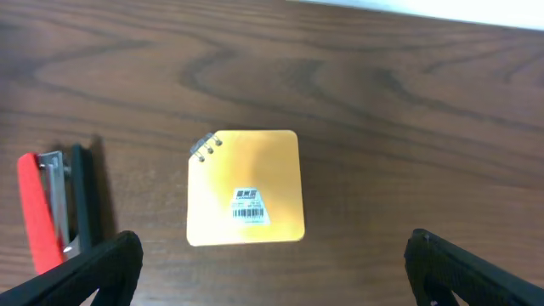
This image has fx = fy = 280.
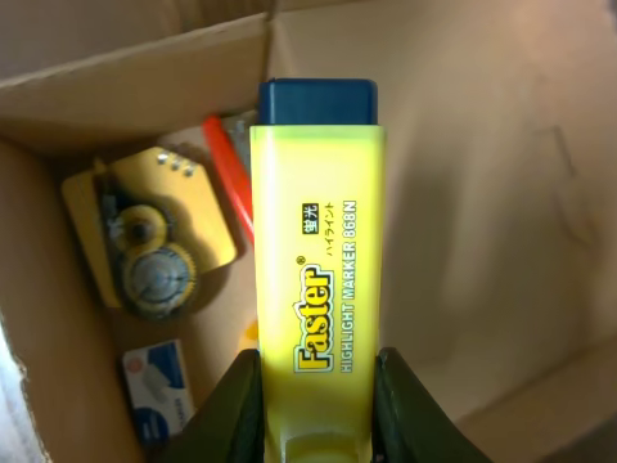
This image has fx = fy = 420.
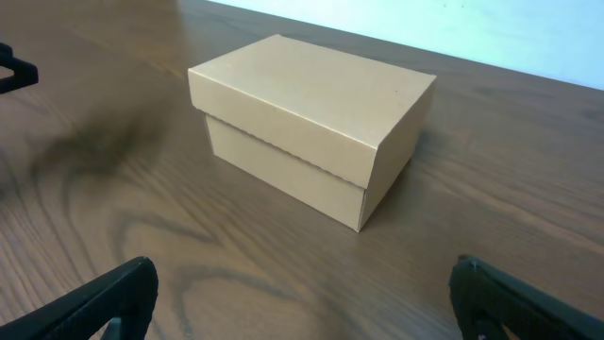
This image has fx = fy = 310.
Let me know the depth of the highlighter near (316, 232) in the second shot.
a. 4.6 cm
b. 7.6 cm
b
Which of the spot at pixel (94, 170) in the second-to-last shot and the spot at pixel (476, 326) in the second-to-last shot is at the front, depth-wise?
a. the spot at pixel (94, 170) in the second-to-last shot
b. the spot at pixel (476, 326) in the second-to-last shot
b
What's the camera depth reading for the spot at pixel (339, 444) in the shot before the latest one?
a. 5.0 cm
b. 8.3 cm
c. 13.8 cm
b
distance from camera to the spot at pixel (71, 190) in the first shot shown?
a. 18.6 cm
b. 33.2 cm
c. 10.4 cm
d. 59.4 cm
a
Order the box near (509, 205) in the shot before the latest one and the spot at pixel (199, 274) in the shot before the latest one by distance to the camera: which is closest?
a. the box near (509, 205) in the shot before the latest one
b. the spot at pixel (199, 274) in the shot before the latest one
a
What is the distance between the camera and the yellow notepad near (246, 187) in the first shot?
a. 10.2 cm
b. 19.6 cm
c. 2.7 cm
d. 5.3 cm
b
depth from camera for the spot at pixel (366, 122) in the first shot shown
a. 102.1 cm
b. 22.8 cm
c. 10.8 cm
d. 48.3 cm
b
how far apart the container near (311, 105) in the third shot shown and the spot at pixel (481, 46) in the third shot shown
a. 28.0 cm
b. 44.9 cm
b
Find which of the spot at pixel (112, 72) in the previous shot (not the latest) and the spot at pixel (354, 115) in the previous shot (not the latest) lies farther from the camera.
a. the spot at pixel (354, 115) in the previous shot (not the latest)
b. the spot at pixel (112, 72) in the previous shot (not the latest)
b
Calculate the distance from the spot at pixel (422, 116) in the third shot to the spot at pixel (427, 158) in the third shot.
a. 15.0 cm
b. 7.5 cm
b
